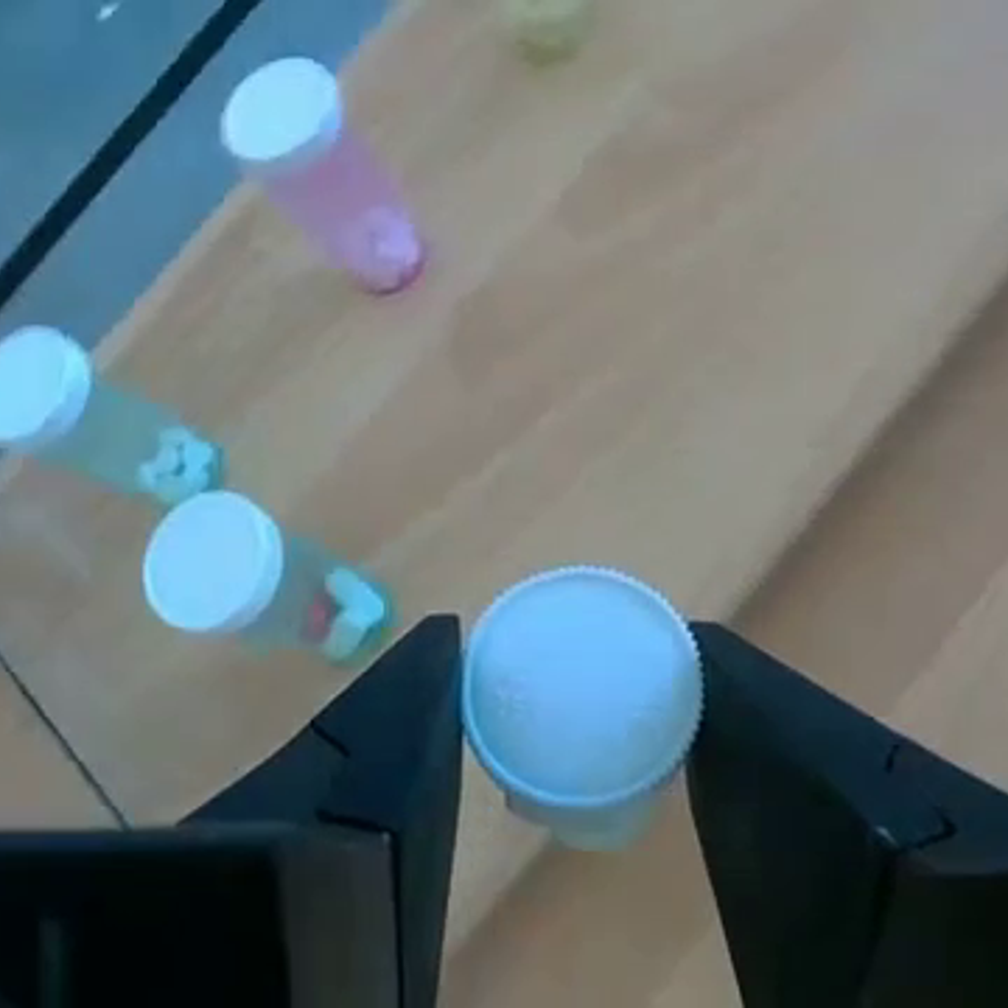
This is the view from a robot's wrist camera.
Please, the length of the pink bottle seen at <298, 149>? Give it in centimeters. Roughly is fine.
It's about 6 cm long.
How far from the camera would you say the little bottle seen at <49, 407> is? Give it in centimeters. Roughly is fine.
Looks like 19 cm.
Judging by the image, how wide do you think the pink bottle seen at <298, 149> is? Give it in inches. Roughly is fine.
About 1 in across.
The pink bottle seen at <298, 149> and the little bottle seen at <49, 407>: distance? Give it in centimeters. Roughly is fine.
Looks like 8 cm.
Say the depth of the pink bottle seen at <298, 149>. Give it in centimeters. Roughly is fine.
About 19 cm from the camera.
